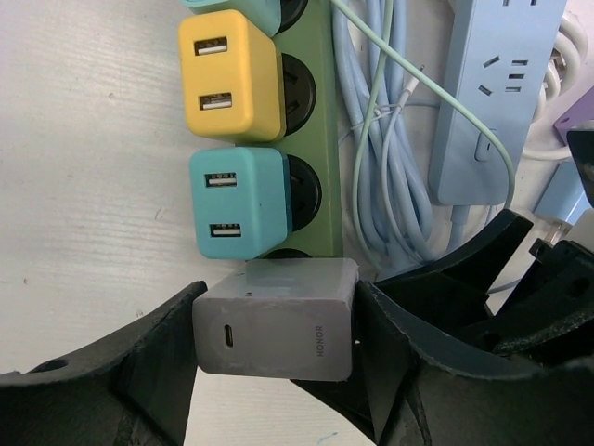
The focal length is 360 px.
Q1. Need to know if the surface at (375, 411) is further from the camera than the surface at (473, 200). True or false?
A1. False.

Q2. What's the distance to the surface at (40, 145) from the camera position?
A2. Approximately 18.2cm.

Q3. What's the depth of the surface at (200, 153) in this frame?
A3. Approximately 12.3cm.

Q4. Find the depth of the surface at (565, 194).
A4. Approximately 24.4cm.

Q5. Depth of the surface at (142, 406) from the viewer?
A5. Approximately 8.6cm.

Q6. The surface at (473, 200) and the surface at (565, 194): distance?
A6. Approximately 8.2cm.

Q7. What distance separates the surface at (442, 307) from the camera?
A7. Approximately 18.9cm.

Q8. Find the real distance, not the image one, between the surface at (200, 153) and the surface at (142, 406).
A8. Approximately 7.8cm.

